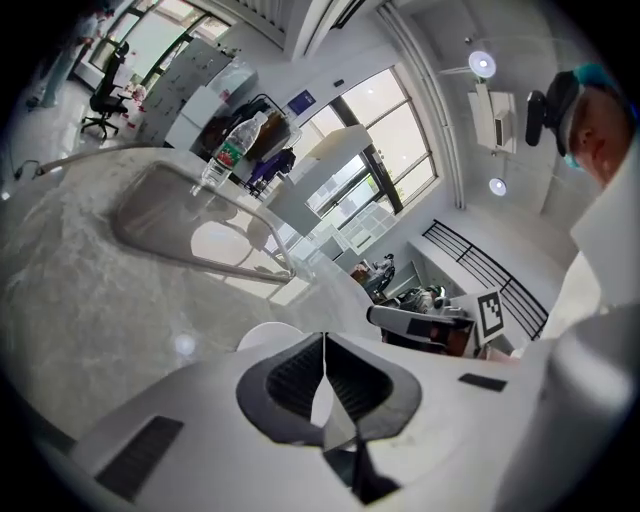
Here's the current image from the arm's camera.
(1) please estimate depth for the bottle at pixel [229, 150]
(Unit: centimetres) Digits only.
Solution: 28.9
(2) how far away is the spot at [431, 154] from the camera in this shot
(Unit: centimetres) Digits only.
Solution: 346.8
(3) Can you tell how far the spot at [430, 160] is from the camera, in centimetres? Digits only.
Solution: 361.0
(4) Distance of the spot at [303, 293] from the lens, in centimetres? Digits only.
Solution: 35.5
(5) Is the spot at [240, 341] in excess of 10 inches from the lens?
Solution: no
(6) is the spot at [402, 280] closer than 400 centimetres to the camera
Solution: no
